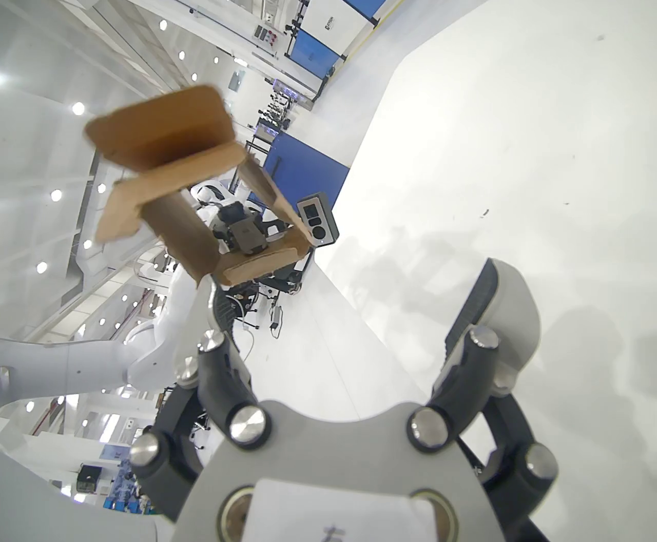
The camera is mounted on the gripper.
I'd like the distance from the camera to pixel (591, 244). Answer in cm. Roughly is fine.
19
Next: depth of pixel (447, 107) minus depth of pixel (615, 218). Answer in cm. Roughly is fine.
23
i need the depth for pixel (412, 436)
Answer in cm. Roughly is fine.
5
